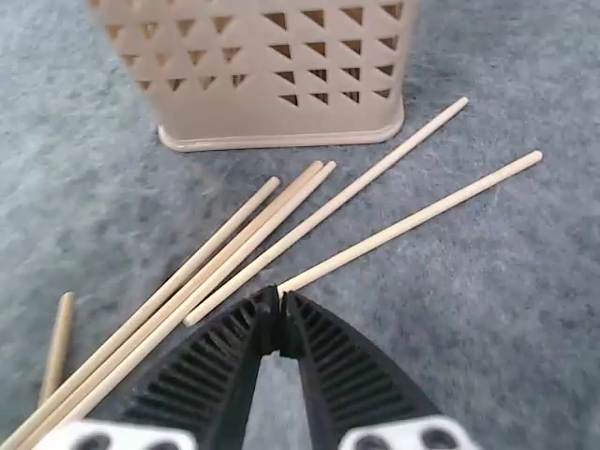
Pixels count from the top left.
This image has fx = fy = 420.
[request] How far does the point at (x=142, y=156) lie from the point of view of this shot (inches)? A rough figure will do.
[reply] 10 inches.
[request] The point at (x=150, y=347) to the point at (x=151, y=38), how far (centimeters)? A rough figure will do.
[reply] 14 centimeters.
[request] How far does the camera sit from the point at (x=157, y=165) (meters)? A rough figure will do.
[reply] 0.24 meters.
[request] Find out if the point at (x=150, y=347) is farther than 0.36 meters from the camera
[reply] No.
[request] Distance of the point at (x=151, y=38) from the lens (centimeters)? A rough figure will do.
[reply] 19 centimeters.
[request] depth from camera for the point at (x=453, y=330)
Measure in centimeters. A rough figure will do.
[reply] 19 centimeters.
